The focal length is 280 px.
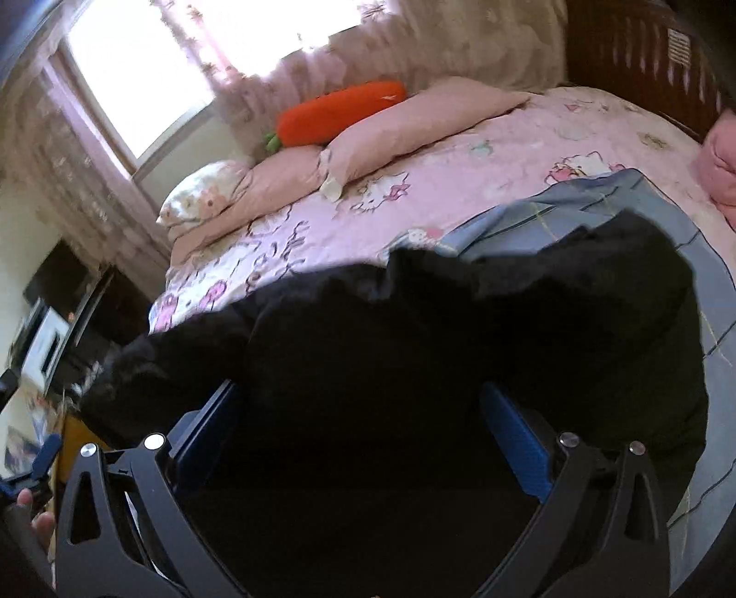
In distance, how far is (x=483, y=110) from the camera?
636 millimetres

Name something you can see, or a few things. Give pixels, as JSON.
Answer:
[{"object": "dark headboard", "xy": [643, 51]}]

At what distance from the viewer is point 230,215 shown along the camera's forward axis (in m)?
0.786

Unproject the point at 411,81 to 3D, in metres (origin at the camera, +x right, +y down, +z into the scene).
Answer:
(0.180, -0.828, 0.820)

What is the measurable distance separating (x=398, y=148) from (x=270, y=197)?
39.4cm

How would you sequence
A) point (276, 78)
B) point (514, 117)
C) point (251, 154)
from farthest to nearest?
point (251, 154)
point (276, 78)
point (514, 117)

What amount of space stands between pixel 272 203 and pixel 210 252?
0.262 metres

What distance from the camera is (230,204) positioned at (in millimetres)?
781

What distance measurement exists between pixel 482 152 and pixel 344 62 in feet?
2.149

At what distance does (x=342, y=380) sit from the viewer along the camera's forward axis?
0.116 m

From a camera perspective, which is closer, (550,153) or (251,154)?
(550,153)

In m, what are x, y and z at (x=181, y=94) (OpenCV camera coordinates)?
(-0.766, -0.866, 0.754)

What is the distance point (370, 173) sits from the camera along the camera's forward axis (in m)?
0.688

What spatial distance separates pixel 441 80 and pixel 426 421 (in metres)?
1.136

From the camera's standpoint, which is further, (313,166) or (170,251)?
(170,251)

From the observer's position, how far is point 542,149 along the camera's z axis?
0.476 m

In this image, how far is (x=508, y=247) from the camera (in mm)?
368

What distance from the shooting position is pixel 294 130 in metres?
0.830
